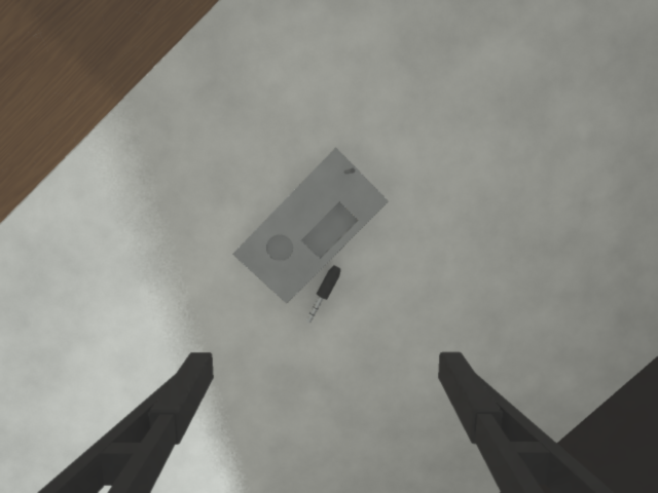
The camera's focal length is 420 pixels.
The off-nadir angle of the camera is 10 deg.
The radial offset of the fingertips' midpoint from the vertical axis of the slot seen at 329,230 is 0.020 m.
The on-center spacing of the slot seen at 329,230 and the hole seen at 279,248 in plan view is 0.051 m.
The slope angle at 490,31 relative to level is 0 deg.
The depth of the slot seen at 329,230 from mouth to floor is 0.010 m.
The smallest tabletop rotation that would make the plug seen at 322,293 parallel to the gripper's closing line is 62 deg.
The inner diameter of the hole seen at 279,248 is 0.026 m.
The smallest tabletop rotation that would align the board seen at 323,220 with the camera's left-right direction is 45 deg.
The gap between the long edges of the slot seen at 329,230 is 0.026 m.
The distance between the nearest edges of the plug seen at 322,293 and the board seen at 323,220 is 0.007 m.
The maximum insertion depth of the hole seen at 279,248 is 0.006 m.
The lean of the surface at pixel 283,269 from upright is 90 deg.
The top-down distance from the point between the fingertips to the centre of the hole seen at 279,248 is 0.031 m.
